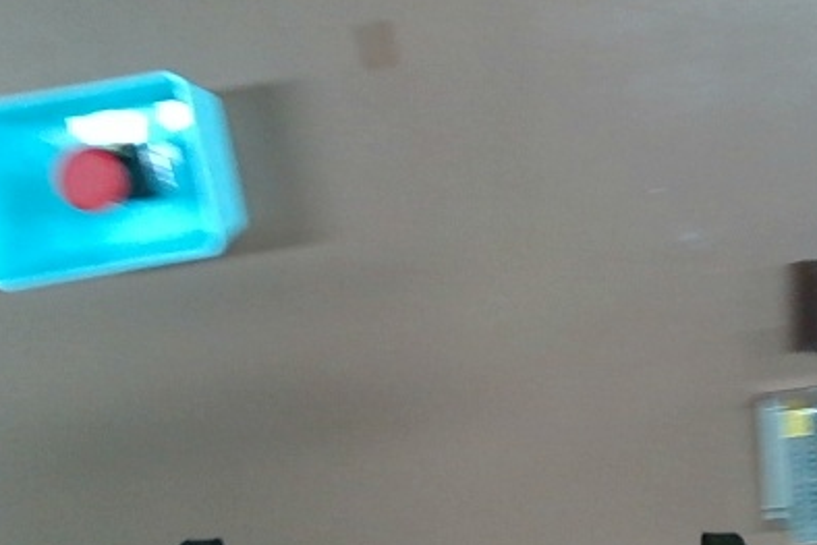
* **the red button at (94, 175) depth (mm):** 476
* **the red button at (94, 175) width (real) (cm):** 4.1
